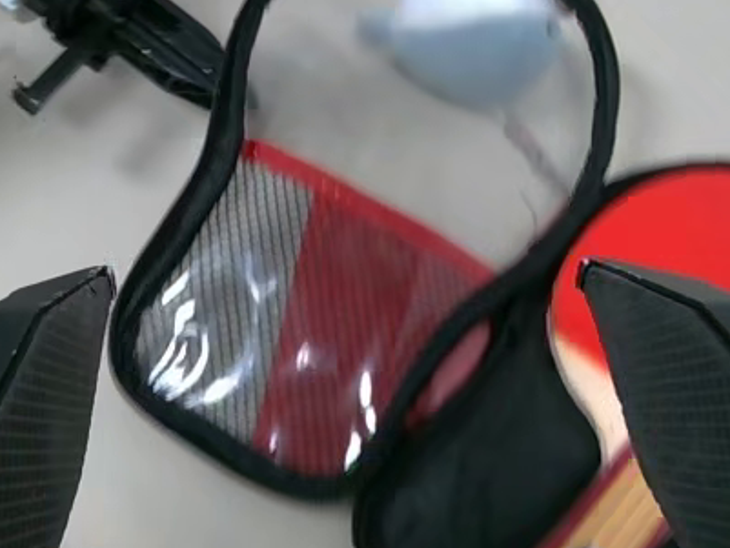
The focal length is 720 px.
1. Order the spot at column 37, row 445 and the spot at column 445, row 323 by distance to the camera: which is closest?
The spot at column 37, row 445
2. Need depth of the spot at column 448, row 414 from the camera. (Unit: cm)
28.0 centimetres
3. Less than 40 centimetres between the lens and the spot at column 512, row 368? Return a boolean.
True
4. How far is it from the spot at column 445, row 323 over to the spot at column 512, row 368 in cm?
3.3 centimetres
